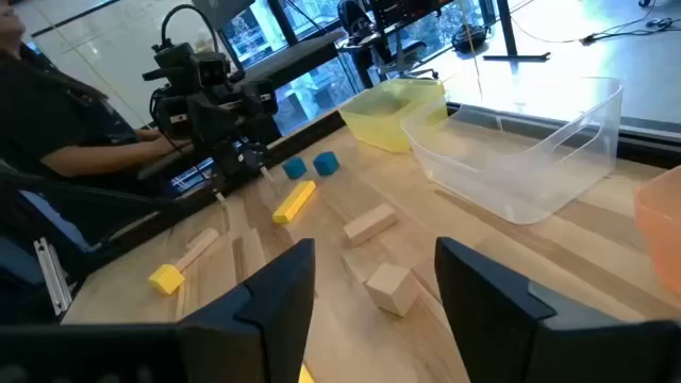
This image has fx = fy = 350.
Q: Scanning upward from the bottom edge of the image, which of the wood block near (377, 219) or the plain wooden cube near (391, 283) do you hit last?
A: the wood block
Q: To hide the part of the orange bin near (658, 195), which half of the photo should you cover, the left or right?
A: right
